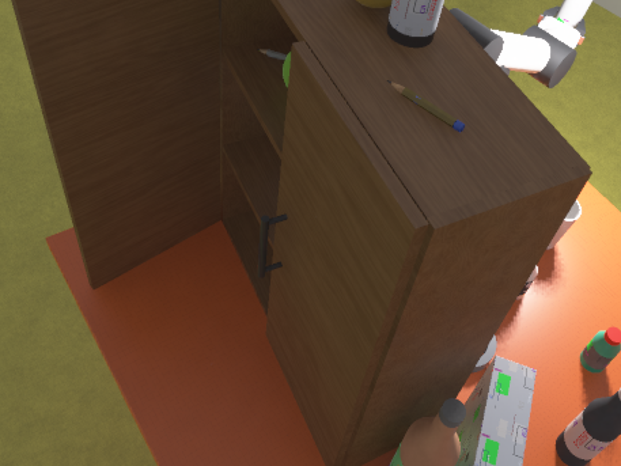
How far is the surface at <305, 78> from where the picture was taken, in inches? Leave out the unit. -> 26.9
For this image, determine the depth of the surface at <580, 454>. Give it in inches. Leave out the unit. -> 41.7
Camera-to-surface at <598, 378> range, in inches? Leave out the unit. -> 47.2
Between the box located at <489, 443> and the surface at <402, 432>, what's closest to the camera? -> box located at <489, 443>
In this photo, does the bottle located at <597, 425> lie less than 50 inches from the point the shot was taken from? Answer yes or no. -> yes
